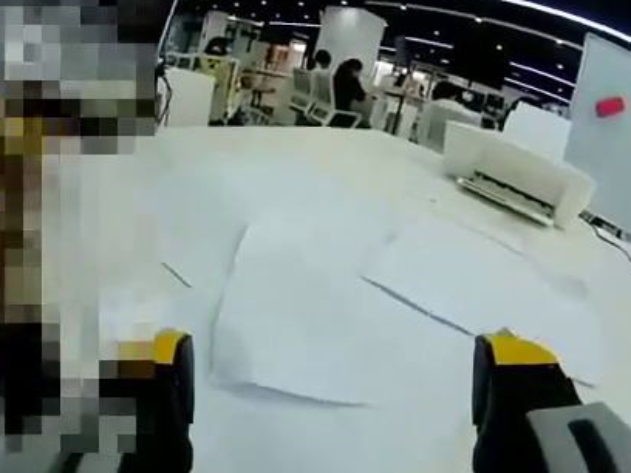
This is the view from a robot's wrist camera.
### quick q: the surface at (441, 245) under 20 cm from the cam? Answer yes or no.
no

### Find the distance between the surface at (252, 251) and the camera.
32.8 cm

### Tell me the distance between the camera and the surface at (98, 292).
21.8 cm

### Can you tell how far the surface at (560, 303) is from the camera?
33.5 cm

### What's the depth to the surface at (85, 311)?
19.7 cm

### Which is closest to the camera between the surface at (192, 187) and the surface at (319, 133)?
the surface at (192, 187)

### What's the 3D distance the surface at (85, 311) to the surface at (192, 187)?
25.7 cm

